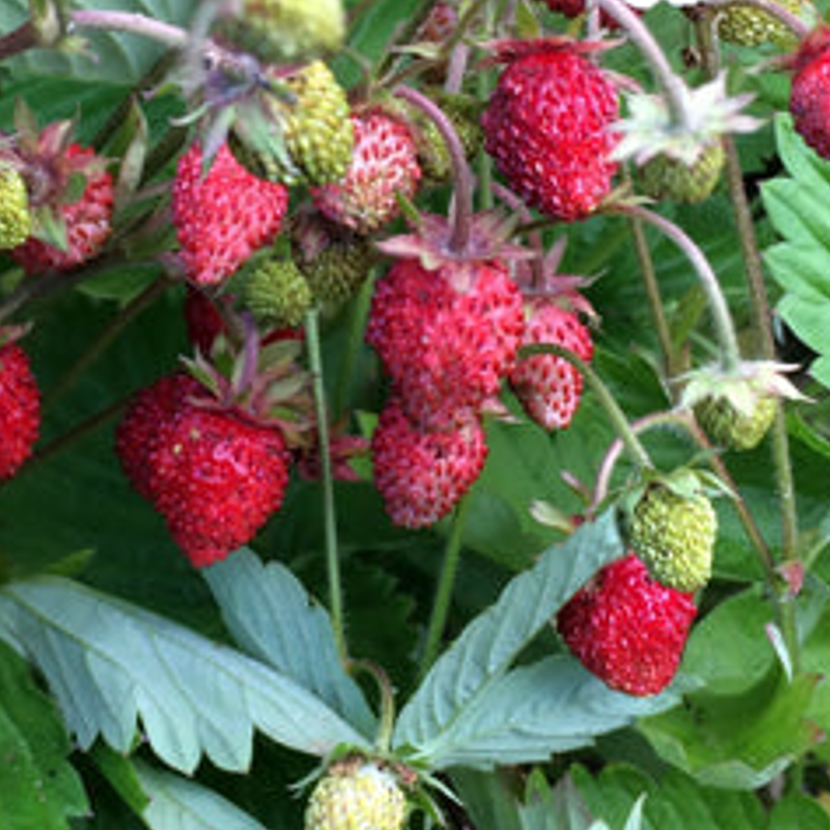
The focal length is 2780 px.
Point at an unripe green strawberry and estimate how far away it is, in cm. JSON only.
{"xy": [351, 817], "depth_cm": 23.0}
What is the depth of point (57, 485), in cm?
28.6
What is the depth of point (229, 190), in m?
0.210
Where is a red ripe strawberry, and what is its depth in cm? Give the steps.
Pixel: (201, 464)
Edge pixels: (145, 390), (257, 530)
Span in pixels = √((257 − 145)² + (530 − 390)²) = 179 px
Physical span ≈ 1.5 cm
Distance from the camera = focal length × physical span ÷ span in pixels = 2780 × 1.5 ÷ 179 = 23.3 cm
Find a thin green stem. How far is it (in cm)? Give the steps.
Pixel: (327, 478)
Edge pixels: (309, 309), (344, 660)
Span in pixels = √((344 − 309)² + (660 − 309)²) = 353 px
Physical span ≈ 3.1 cm
Distance from the camera = focal length × physical span ÷ span in pixels = 2780 × 3.1 ÷ 353 = 24.4 cm
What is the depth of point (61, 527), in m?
0.285
